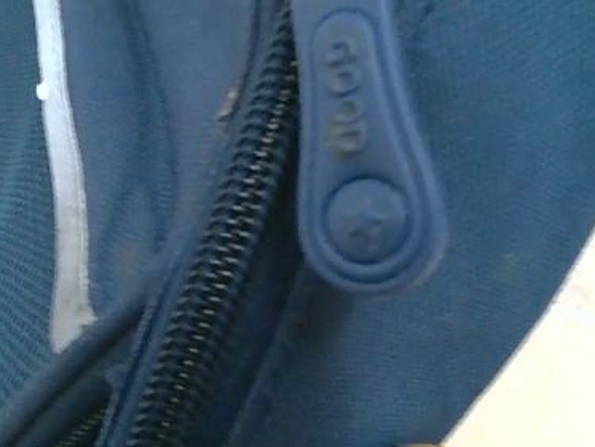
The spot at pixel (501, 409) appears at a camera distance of 22 centimeters.
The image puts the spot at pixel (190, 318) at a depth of 8 centimeters.
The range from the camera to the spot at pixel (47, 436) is 9 centimeters.
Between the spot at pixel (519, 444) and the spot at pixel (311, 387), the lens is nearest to the spot at pixel (311, 387).
